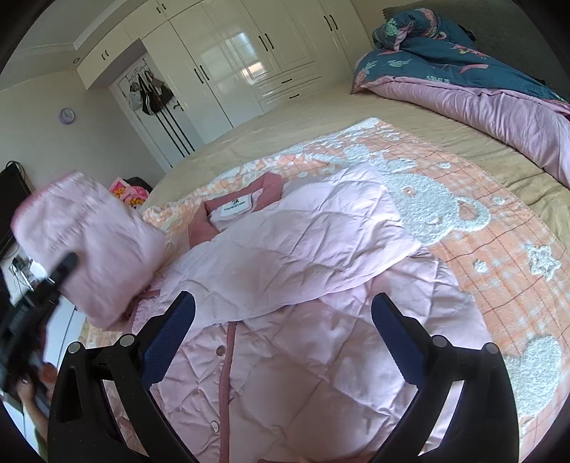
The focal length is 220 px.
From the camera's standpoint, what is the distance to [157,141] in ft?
8.956

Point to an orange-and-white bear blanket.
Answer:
(499, 249)

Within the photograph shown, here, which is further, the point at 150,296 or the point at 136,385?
the point at 150,296

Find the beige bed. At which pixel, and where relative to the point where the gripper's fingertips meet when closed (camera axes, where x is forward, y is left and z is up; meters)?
(303, 121), offset (0.748, -0.086, 0.535)

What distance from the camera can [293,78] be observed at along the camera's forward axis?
6.653 feet

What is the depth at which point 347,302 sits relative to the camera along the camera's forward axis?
21.3cm

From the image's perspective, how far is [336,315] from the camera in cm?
20.9

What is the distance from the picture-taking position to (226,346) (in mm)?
237

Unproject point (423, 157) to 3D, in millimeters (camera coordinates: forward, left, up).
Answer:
(360, -286, 156)

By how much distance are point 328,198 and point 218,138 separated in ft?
4.688

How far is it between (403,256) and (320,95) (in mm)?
1431

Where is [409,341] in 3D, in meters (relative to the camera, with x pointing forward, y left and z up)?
(0.066, -0.048, -0.041)

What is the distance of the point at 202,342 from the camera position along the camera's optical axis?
9.91 inches

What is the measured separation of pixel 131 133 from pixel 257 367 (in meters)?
3.540

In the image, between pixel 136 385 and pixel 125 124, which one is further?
pixel 125 124

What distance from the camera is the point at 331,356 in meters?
0.179

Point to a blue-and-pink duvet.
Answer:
[463, 71]

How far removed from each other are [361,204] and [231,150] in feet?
2.909

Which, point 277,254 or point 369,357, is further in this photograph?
point 277,254

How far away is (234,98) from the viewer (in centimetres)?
210.9

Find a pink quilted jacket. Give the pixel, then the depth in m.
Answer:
(321,338), 0.197 m
